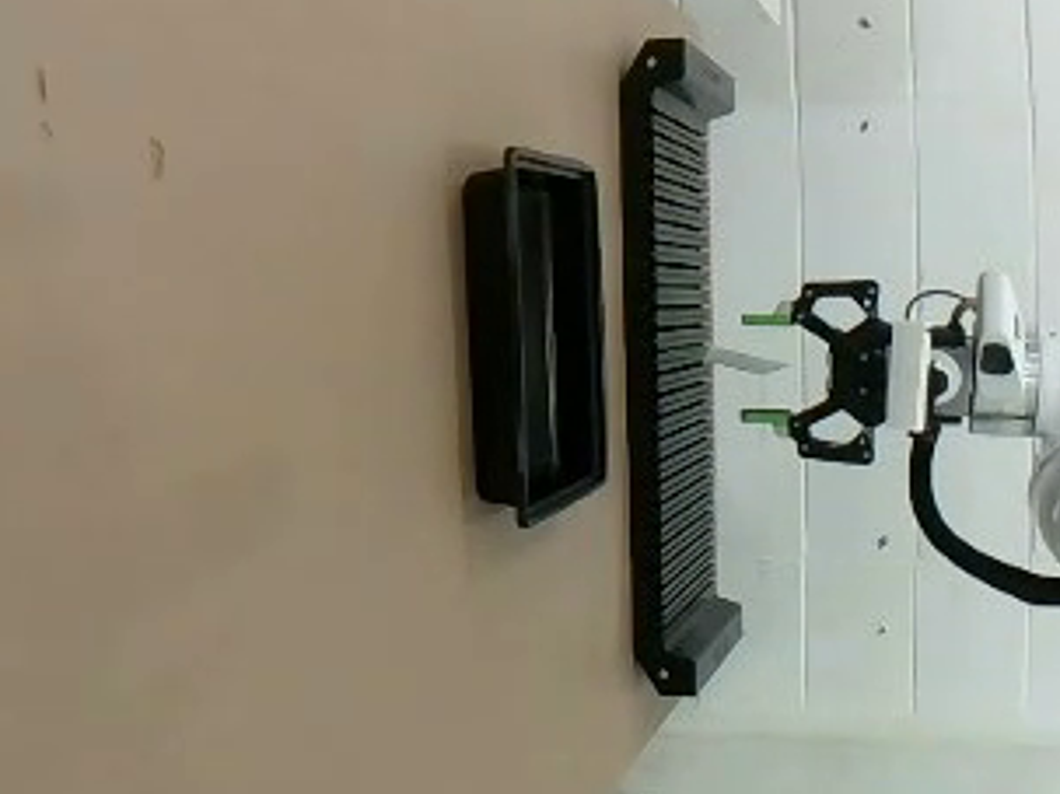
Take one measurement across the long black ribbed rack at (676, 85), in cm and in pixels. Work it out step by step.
True span ≈ 47.2 cm
Edges: (676, 39), (685, 693)
Apparent span = √((685 - 676)² + (693 - 39)²) = 654 px
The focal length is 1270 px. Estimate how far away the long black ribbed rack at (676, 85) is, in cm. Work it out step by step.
Distance from the camera = focal length · true span / apparent span = 1270 · 47.2 / 654 = 91.7 cm
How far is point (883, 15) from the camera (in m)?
1.92
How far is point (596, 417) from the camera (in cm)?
73.2
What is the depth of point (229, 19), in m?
0.40
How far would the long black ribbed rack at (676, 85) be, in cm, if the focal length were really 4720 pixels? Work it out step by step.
Distance from the camera = focal length · true span / apparent span = 4720 · 47.2 / 654 = 340.6 cm
